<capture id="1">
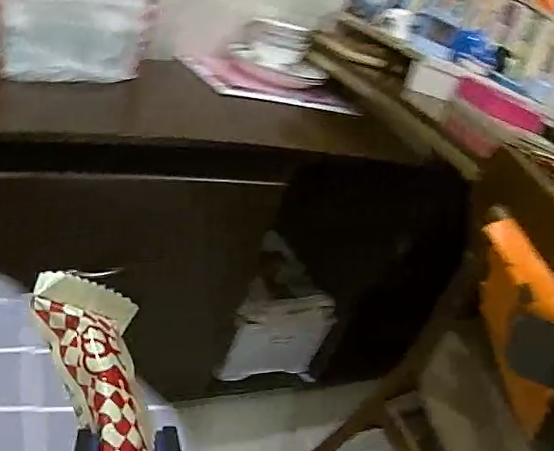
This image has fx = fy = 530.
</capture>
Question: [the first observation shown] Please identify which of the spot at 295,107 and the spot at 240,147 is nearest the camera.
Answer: the spot at 240,147

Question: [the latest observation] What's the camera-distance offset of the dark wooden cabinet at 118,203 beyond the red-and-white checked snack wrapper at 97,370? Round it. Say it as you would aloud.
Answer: fifty-nine centimetres

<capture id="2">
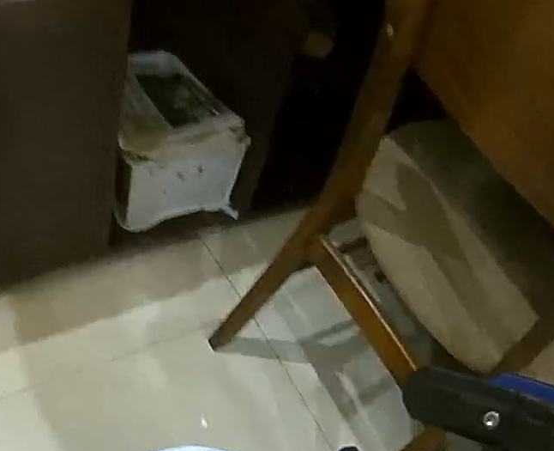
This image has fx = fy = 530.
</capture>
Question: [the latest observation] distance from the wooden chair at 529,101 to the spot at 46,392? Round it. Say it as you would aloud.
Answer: eighty centimetres

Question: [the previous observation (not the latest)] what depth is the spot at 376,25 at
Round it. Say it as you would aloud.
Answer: one hundred eleven centimetres

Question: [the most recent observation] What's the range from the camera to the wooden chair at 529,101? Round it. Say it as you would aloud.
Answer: forty centimetres

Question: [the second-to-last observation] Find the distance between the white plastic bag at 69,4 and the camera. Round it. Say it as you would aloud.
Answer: seventy-two centimetres

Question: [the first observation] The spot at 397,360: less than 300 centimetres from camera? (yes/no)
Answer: yes

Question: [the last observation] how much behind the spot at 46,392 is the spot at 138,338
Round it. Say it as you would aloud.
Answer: thirteen centimetres

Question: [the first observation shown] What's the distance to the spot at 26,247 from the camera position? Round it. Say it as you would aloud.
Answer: sixty-eight centimetres

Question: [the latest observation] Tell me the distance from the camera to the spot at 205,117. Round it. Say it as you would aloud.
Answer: ninety-seven centimetres

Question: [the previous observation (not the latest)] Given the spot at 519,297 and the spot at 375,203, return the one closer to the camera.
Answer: the spot at 519,297

